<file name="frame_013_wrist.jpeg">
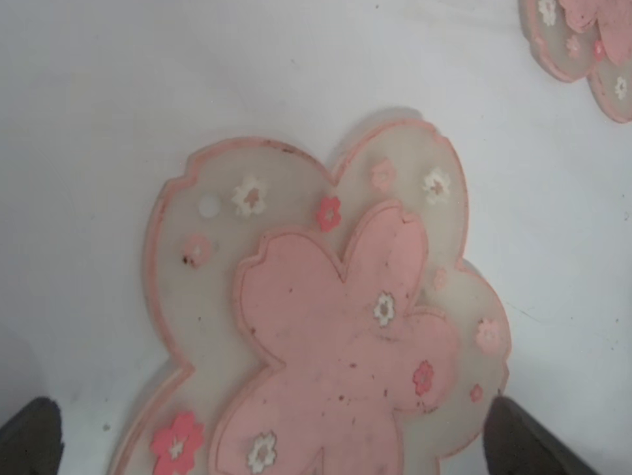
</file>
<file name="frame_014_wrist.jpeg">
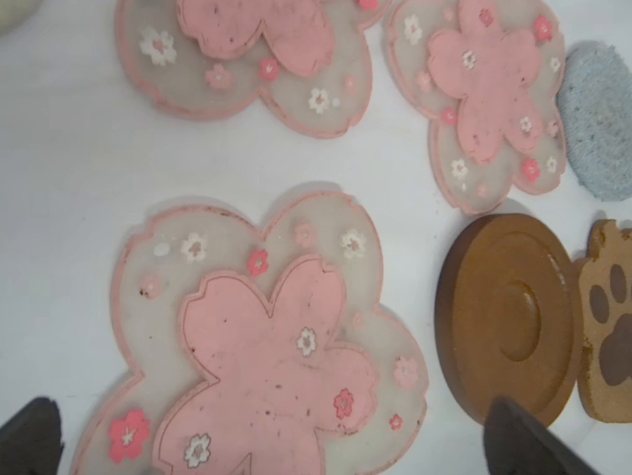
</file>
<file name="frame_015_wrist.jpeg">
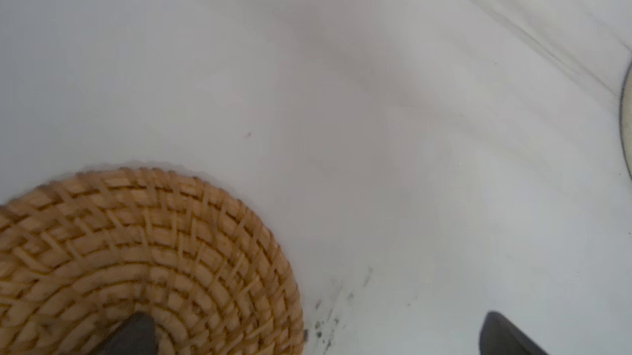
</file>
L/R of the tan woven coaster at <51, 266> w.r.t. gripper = Left.
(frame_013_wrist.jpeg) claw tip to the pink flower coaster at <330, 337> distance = 2 inches.
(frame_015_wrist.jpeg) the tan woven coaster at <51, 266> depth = 4 inches.
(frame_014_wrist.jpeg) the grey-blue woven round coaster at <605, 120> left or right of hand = Right.
